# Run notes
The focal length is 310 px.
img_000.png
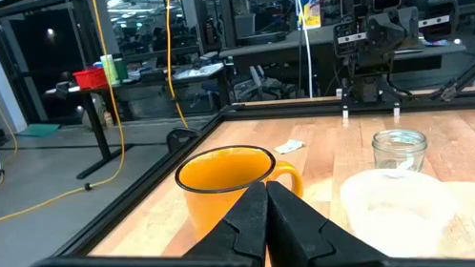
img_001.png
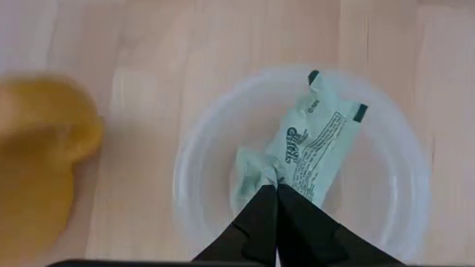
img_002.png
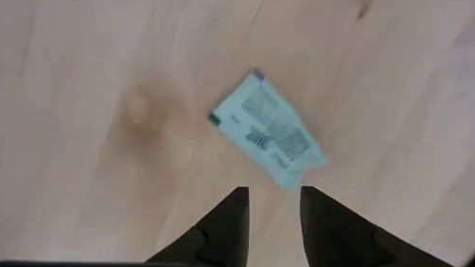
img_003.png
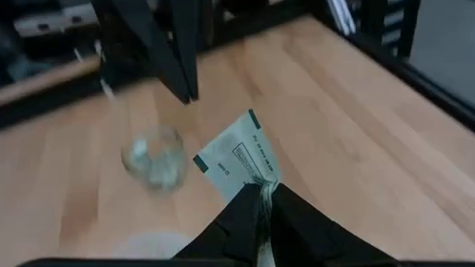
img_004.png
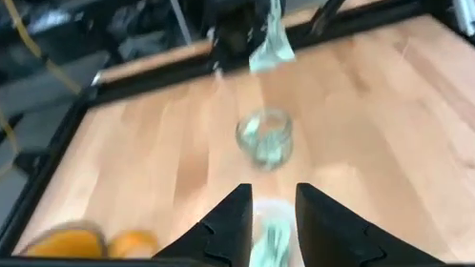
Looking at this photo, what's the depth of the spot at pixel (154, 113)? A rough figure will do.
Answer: 586 mm.
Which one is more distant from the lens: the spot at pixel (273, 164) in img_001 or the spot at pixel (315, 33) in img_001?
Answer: The spot at pixel (315, 33) in img_001.
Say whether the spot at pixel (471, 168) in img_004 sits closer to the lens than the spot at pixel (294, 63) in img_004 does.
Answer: Yep.
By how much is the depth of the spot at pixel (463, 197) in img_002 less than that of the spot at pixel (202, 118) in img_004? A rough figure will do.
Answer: 352 mm.
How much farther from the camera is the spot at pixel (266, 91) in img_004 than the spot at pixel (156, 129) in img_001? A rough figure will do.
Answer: 346 mm.
